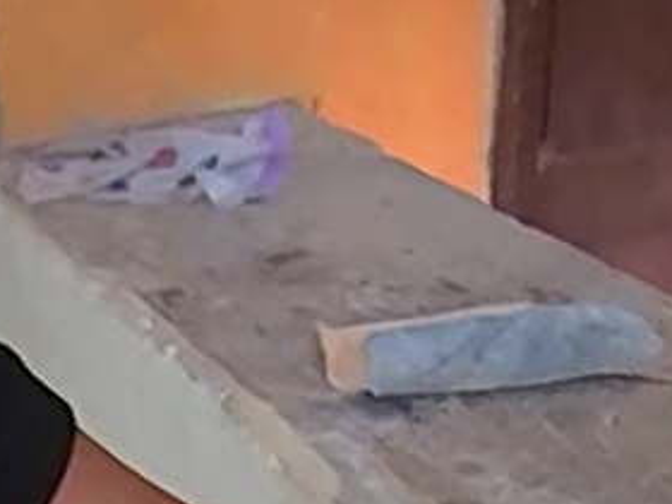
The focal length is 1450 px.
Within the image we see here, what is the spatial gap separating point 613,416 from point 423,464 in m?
0.079

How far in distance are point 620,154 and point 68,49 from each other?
588 mm

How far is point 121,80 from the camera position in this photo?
90.9 cm

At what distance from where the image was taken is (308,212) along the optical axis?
751 mm

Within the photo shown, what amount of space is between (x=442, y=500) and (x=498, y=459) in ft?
0.121

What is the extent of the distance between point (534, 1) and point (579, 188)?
0.188m

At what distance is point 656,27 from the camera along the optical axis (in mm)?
1282

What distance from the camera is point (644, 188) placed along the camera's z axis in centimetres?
131.8

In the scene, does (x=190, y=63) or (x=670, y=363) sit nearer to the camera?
(x=670, y=363)

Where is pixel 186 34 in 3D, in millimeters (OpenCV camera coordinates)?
(-95, -138, 925)

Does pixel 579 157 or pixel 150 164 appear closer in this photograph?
pixel 150 164

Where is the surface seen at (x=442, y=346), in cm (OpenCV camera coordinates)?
(4.2, 3.7, 56.8)

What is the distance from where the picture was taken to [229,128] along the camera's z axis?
2.606 ft

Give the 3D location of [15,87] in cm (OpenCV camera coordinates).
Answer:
(-19.1, -9.8, 86.8)

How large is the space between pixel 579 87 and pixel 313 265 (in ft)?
2.100

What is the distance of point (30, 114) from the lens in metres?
0.874

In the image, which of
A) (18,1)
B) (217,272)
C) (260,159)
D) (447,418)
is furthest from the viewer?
(18,1)

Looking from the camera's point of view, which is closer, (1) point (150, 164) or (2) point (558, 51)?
(1) point (150, 164)

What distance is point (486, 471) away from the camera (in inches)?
19.41

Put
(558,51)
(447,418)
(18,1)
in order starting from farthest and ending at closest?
(558,51)
(18,1)
(447,418)

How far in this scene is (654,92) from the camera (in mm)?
1301

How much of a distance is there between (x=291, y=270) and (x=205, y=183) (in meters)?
0.118

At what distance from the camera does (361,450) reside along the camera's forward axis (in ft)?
1.647
